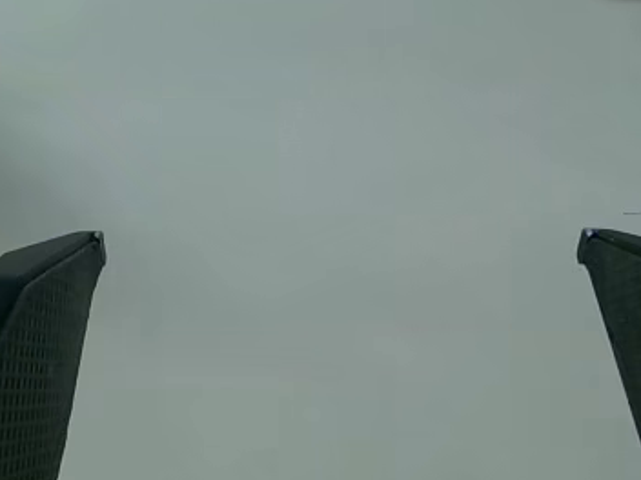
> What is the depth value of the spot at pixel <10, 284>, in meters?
0.073 m.
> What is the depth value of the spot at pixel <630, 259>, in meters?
0.093 m.
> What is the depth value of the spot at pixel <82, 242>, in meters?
0.094 m.
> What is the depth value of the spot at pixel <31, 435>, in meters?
0.074 m.
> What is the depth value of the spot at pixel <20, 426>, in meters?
0.071 m.
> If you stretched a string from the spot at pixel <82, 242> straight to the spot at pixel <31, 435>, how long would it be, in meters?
0.028 m.
